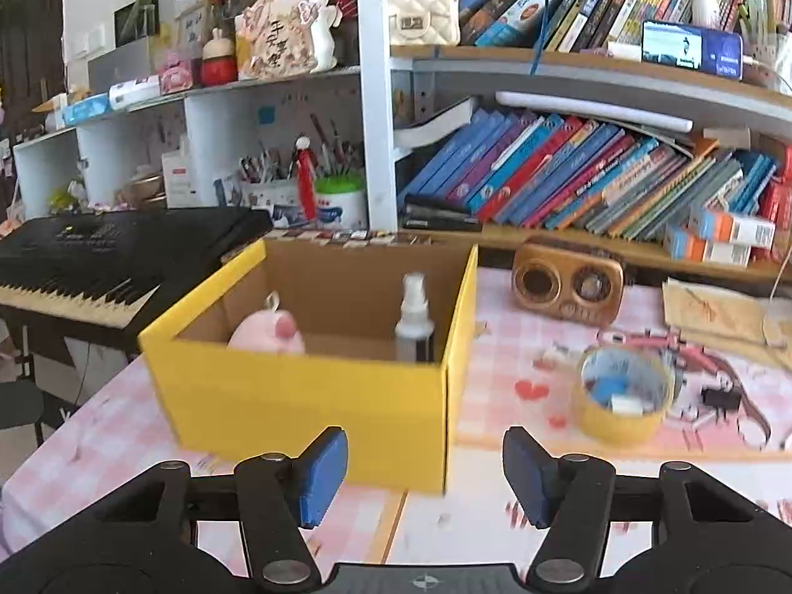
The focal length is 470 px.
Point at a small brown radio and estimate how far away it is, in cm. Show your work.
Position in the image: (558, 279)
Edges: (559, 318), (575, 243)
Size in pixels = sqrt((575 - 559)^2 + (318 - 243)^2) = 77 px
Physical size: about 9.4 cm
Distance = focal length * physical size / size in pixels = 470 * 9.4 / 77 = 57.4 cm
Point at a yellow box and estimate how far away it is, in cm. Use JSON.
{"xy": [237, 405], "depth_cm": 32.4}
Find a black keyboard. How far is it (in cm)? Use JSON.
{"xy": [95, 279], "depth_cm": 67.4}
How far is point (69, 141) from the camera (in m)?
1.085
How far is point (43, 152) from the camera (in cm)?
100.1
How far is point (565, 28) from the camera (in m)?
0.580
